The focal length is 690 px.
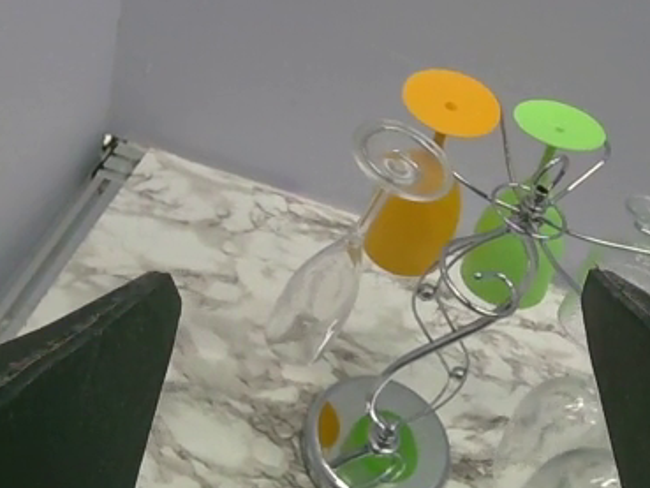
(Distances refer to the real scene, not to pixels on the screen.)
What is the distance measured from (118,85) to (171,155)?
10.4 cm

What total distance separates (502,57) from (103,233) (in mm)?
475

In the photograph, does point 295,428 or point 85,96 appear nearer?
point 295,428

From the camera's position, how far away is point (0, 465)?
0.304ft

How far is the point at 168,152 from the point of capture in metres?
0.90

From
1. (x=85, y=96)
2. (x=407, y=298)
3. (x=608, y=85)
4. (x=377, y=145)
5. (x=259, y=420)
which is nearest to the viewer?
(x=377, y=145)

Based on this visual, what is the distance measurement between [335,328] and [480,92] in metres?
0.21

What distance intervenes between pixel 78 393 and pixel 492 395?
708 mm

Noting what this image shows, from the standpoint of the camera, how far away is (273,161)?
0.89 m

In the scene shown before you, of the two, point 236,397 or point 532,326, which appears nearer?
point 236,397

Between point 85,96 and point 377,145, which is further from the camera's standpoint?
point 85,96

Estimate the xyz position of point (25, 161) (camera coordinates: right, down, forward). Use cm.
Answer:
(-28.2, -8.0, 68.9)

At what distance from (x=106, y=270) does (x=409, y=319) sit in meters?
0.34

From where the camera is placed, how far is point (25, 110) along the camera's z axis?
0.65m

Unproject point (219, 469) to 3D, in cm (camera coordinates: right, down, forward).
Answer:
(-8.9, 19.4, 62.5)

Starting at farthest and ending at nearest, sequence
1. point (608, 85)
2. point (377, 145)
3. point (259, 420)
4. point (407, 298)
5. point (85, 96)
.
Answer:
point (407, 298) → point (85, 96) → point (608, 85) → point (259, 420) → point (377, 145)

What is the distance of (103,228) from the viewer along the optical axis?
2.553ft

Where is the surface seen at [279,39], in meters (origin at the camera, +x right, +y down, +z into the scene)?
(-0.051, -0.230, 0.776)

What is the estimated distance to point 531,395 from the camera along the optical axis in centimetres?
76.1

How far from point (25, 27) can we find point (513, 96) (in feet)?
1.62

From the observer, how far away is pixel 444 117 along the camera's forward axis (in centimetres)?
49.2

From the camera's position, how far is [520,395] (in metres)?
0.78

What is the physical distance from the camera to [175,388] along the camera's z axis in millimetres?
669
